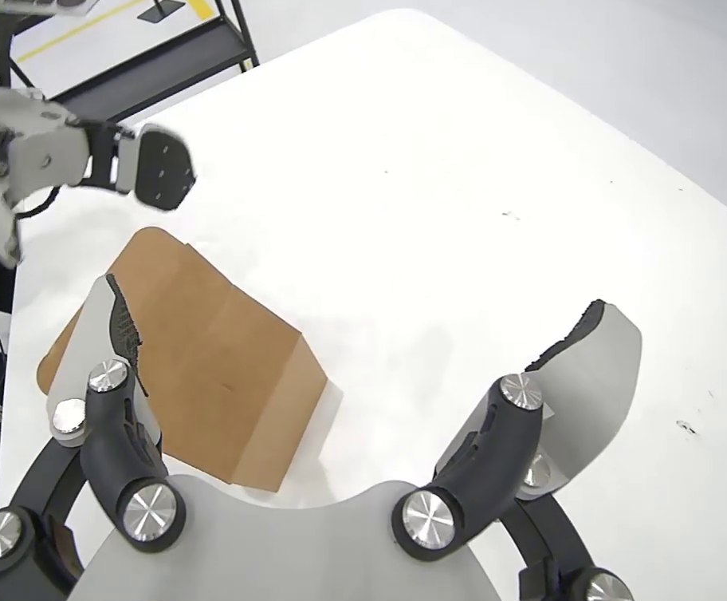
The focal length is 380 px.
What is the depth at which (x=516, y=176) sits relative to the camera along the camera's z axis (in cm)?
33.6

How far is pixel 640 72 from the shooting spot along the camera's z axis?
49.46 inches

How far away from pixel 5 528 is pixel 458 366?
243 mm

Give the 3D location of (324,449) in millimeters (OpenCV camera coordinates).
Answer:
(-27, 95, 256)

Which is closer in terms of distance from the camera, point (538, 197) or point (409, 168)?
point (538, 197)

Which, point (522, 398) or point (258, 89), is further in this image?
point (258, 89)

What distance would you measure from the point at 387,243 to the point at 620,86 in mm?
1380

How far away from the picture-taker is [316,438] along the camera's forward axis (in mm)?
260

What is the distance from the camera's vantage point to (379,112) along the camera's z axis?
1.299 ft

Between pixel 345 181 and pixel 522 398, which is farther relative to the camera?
pixel 345 181

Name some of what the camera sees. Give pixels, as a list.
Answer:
- carton (211, 357)

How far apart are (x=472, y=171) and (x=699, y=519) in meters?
0.27

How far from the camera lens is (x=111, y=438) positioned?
7.1cm

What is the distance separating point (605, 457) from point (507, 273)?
0.13 metres

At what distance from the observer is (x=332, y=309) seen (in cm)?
30.2

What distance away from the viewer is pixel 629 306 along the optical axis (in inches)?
10.87

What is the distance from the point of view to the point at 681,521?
221mm

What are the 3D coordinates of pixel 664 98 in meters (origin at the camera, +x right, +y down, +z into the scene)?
(0.932, -0.616, 1.194)
